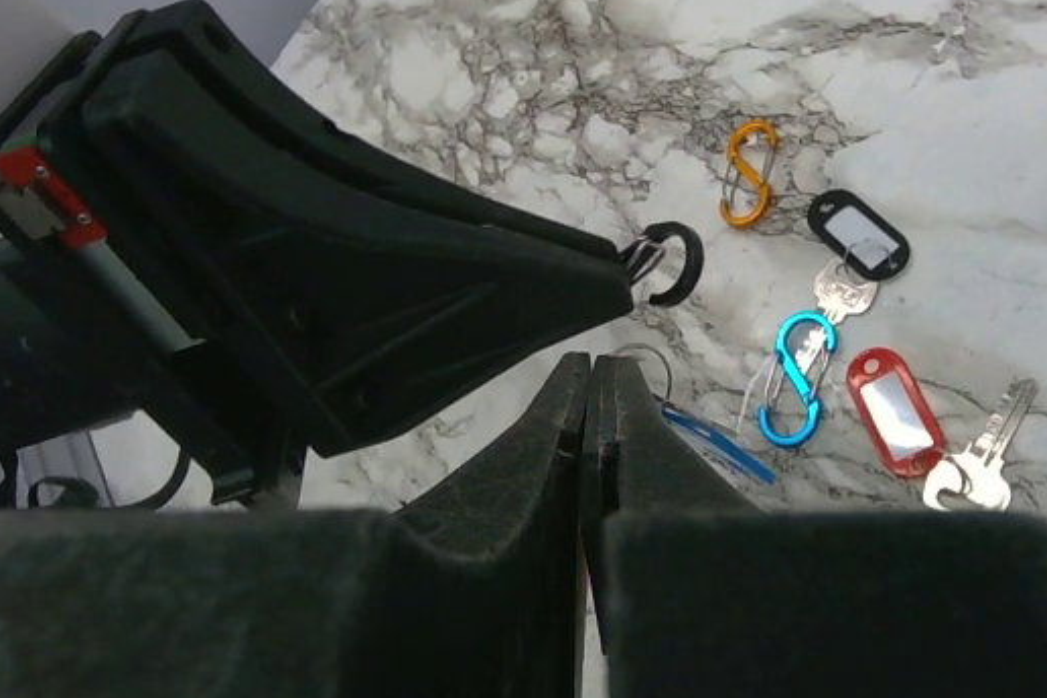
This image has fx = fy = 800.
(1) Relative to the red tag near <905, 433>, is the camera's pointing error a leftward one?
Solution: yes
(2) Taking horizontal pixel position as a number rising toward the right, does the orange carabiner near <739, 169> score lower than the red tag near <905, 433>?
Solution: yes
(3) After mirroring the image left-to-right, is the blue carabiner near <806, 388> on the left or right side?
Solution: left
